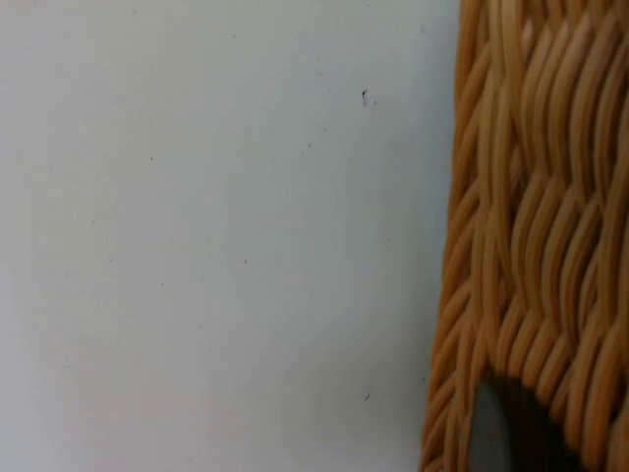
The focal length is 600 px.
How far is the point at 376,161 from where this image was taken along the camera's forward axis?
22.6 cm

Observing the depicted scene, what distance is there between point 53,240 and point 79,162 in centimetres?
2.3

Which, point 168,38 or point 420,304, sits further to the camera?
point 420,304

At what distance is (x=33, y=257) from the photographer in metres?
0.169

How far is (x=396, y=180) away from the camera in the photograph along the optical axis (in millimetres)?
233

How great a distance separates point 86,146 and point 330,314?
10.9cm

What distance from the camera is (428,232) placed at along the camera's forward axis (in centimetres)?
24.9

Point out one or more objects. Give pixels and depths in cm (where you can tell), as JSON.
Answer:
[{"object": "table", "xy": [197, 246], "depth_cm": 19.6}, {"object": "basket", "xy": [532, 217]}]

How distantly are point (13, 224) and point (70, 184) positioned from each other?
0.018m

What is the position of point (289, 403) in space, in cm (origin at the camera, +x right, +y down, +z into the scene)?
(-1.1, 6.0, 23.2)

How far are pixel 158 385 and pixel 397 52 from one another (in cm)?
14.2

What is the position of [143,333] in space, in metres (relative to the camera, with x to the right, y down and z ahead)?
(-0.055, 0.028, 0.192)

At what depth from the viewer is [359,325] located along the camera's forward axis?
0.243 metres

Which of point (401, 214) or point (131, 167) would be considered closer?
point (131, 167)

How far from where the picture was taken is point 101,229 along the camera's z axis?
0.178m

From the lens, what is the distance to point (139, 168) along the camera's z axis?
0.591ft

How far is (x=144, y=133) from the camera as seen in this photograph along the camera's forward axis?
17.9 cm

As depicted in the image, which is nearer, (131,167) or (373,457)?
(131,167)
